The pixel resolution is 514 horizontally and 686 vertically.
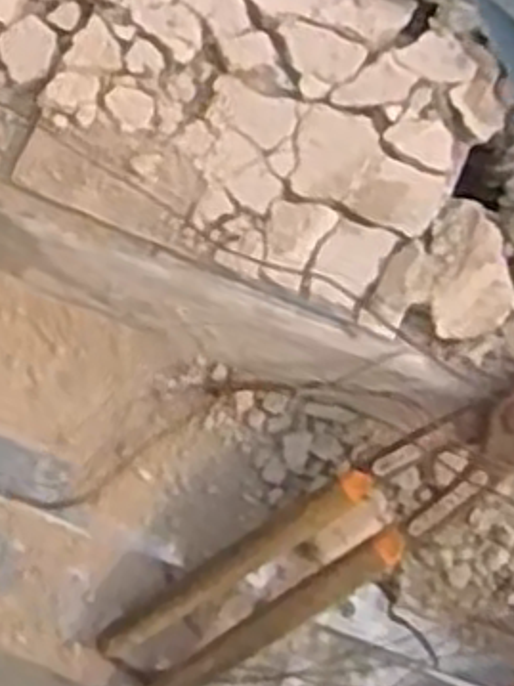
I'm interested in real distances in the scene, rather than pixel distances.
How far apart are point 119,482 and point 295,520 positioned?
0.087 m

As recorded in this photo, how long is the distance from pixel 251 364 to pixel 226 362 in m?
0.012

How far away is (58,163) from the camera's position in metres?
0.501

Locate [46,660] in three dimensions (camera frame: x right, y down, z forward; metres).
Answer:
(-0.091, 0.136, 0.536)

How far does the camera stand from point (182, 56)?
50.9 cm

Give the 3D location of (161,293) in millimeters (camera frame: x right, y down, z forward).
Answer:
(-40, -21, 522)

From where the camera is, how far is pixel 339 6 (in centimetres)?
51.6

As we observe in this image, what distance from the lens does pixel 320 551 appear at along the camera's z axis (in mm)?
538

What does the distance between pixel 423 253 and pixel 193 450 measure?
0.140 meters

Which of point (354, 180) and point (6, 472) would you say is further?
point (6, 472)

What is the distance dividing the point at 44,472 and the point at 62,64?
0.179 metres

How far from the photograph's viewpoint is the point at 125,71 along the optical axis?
507 mm

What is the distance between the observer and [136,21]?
51.0cm

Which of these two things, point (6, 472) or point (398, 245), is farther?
point (6, 472)

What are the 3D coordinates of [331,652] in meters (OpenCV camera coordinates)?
(0.032, 0.134, 0.542)

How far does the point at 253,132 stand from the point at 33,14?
4.22 inches

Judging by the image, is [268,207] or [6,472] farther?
[6,472]

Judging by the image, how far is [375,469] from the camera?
50.8cm

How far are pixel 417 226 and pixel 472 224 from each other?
22mm

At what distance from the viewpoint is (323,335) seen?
0.509 meters

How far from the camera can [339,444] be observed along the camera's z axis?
0.546m
